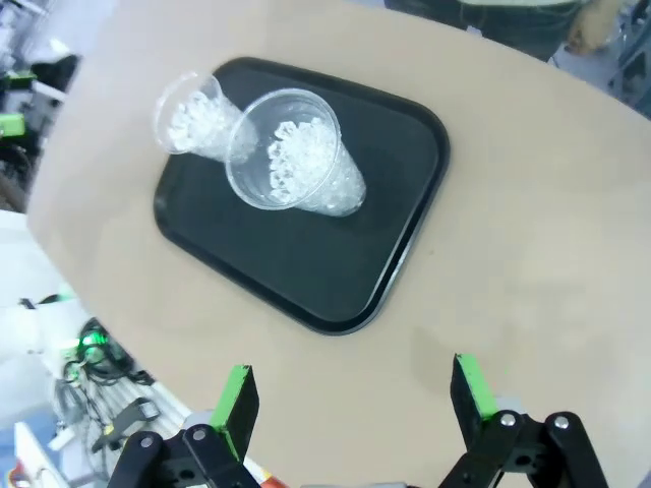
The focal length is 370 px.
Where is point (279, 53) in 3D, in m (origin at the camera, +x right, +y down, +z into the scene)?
(-0.052, -0.277, 0.453)

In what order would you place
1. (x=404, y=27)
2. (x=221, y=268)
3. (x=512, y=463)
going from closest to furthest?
1. (x=512, y=463)
2. (x=404, y=27)
3. (x=221, y=268)

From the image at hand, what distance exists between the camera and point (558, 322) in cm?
29.6

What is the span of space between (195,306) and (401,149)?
33.5 centimetres

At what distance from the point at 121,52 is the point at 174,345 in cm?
63.7

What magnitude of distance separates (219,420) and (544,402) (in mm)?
331

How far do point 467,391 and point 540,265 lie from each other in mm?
257

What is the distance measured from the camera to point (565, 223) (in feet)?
0.98

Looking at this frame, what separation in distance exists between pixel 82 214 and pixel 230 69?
1.438 feet

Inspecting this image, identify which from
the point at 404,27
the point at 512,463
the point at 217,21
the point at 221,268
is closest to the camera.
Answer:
the point at 512,463

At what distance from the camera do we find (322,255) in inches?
16.03

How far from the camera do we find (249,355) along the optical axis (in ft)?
1.47

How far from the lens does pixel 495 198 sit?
1.084 feet

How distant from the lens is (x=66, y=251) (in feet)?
2.25

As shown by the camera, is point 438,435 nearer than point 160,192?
Yes

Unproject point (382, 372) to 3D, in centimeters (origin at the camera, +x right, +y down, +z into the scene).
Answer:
(6.8, 12.2, 37.1)

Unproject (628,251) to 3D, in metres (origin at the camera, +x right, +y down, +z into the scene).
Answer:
(0.299, -0.004, 0.267)

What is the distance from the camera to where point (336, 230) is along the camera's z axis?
1.319 feet

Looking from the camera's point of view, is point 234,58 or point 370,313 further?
point 234,58

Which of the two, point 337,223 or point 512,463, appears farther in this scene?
point 337,223

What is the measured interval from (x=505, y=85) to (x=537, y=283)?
0.673 feet

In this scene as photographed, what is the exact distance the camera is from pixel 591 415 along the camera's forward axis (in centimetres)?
27.0

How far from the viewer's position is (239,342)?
455 millimetres
